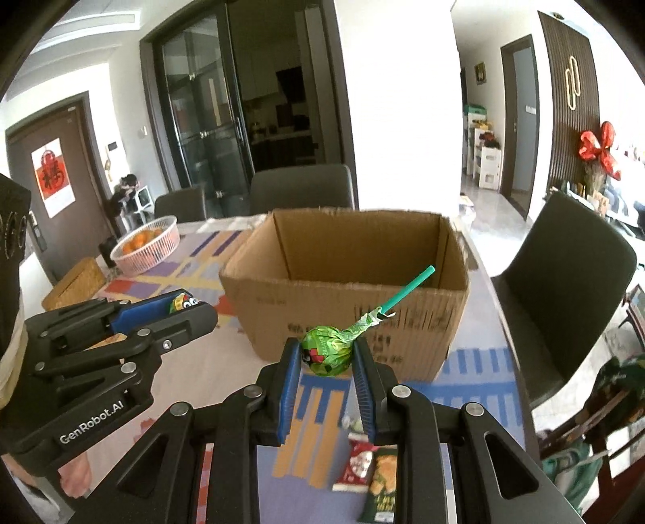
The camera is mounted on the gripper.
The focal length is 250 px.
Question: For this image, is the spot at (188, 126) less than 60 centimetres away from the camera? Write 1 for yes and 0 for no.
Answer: 0

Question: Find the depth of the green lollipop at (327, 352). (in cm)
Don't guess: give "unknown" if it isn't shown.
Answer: 11

